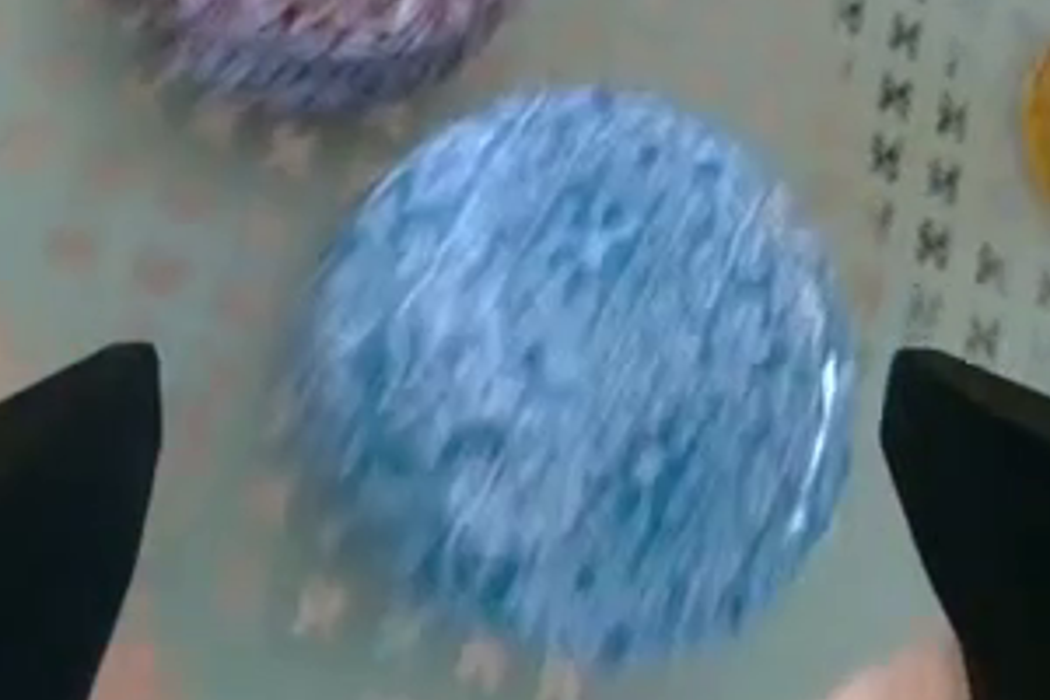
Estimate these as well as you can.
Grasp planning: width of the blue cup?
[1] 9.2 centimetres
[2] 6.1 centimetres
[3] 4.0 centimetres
2
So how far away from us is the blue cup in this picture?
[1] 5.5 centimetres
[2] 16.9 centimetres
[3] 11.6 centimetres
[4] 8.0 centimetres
3
